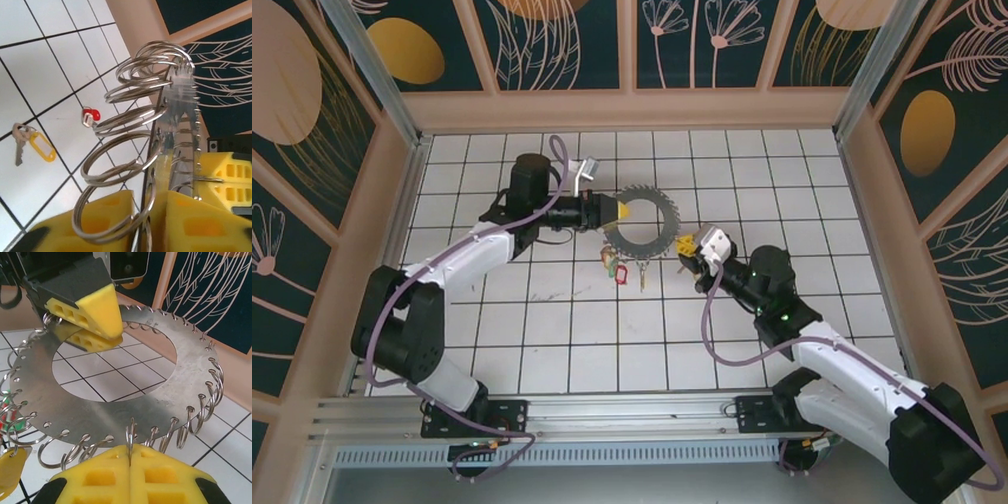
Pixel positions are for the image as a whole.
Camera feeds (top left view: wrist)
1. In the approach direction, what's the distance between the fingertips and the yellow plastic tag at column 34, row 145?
roughly 0.192 metres
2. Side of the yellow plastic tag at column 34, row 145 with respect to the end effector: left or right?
left
